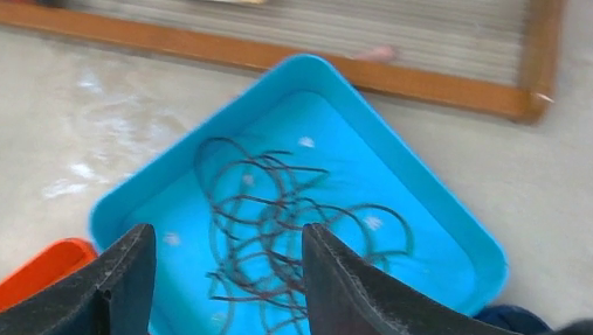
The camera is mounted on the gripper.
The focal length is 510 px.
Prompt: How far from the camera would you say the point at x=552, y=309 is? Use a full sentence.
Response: By my estimate, the point at x=552, y=309 is 13.1 in from the camera.

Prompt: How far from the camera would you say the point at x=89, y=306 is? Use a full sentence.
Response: By my estimate, the point at x=89, y=306 is 3.2 in from the camera.

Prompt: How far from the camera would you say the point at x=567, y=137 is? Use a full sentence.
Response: By my estimate, the point at x=567, y=137 is 14.5 in from the camera.

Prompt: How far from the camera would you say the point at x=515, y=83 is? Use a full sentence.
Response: By my estimate, the point at x=515, y=83 is 14.9 in from the camera.

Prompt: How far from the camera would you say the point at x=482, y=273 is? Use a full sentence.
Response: By my estimate, the point at x=482, y=273 is 12.8 in from the camera.

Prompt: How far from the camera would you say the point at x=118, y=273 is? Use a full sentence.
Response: By my estimate, the point at x=118, y=273 is 3.9 in from the camera.

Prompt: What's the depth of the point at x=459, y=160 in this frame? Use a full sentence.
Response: The distance from the camera to the point at x=459, y=160 comes out to 14.3 in.

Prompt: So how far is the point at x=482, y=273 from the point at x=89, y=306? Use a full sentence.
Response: The point at x=482, y=273 and the point at x=89, y=306 are 11.4 in apart.

